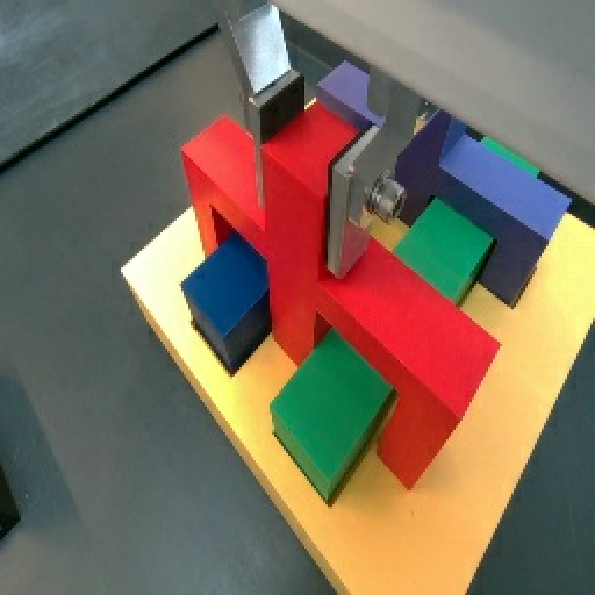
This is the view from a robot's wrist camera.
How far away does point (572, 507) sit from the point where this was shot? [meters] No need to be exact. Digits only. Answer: 0.21
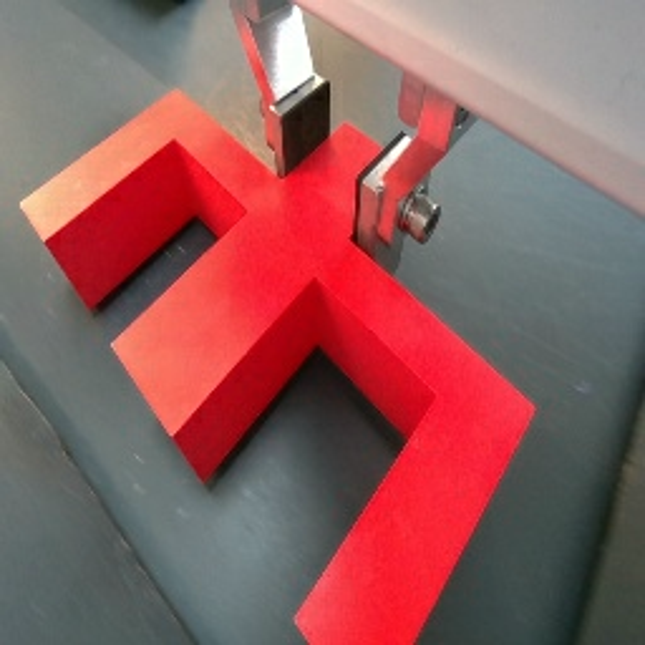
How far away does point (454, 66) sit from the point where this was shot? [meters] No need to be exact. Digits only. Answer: 0.07
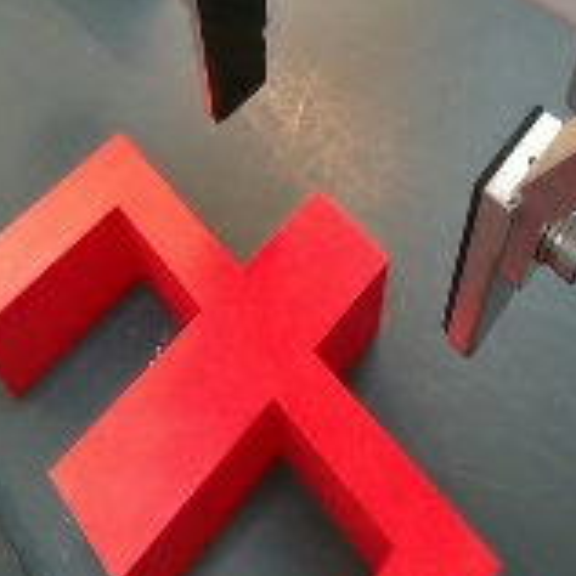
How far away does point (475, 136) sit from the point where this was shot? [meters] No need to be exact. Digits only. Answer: 0.23
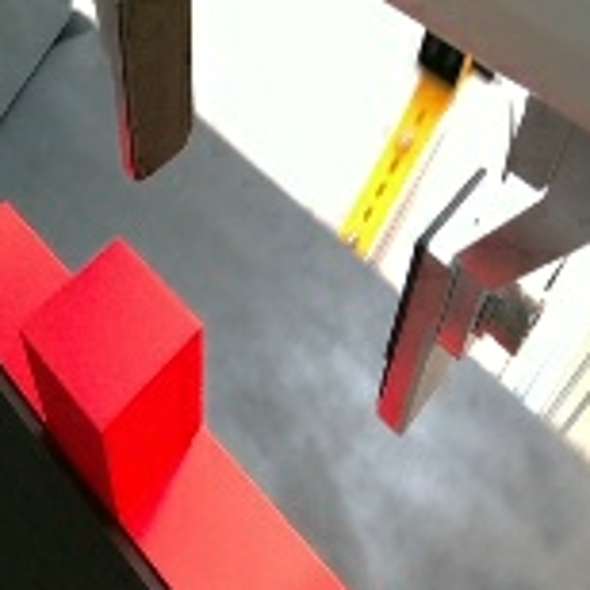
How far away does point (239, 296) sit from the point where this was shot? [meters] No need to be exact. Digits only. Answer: 0.46
